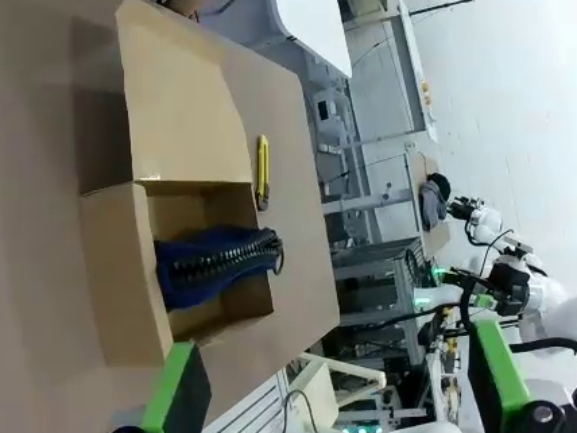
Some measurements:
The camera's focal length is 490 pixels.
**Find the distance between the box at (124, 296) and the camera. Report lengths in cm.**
Approx. 46.4 centimetres

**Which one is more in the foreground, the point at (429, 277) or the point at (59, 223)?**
The point at (59, 223)

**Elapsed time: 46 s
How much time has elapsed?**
46 seconds have elapsed.

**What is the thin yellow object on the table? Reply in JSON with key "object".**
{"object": "utility knife"}

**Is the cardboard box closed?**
No, it's open.

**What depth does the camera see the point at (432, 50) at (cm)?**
Approx. 400.8 centimetres

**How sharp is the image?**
Slightly soft and grainy.

